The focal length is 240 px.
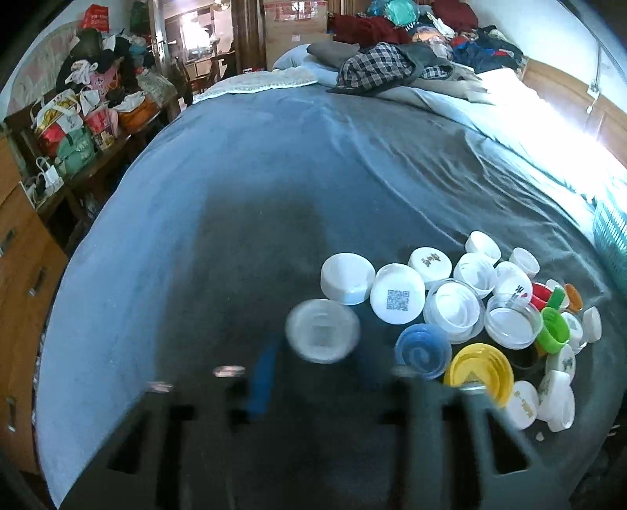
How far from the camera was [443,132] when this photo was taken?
39.3 cm

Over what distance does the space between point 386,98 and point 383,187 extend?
1.804ft

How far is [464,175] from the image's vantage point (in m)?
0.264

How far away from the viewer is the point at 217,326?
12.4 centimetres

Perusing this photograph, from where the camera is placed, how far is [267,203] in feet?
0.652

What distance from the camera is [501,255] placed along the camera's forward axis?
0.165 m

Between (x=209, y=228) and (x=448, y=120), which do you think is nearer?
(x=209, y=228)

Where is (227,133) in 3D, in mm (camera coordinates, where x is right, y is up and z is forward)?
(-135, 207, 319)

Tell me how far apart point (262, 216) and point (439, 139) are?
0.372 metres

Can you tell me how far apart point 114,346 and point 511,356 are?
0.803 ft

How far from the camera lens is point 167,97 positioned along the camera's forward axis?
1.126 metres

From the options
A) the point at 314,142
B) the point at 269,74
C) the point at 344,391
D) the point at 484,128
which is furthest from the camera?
the point at 269,74

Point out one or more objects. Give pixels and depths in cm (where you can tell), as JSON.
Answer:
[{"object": "clear cap", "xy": [322, 330]}, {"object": "bed cover", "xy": [274, 165], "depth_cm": 24.5}]

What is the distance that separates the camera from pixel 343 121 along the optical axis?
1.185ft

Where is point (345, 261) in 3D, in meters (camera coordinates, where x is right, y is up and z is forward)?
(0.018, 0.002, 0.138)

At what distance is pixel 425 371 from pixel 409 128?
1.431 feet

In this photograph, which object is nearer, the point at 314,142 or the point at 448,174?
the point at 448,174

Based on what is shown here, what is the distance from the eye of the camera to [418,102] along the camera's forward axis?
1.684ft
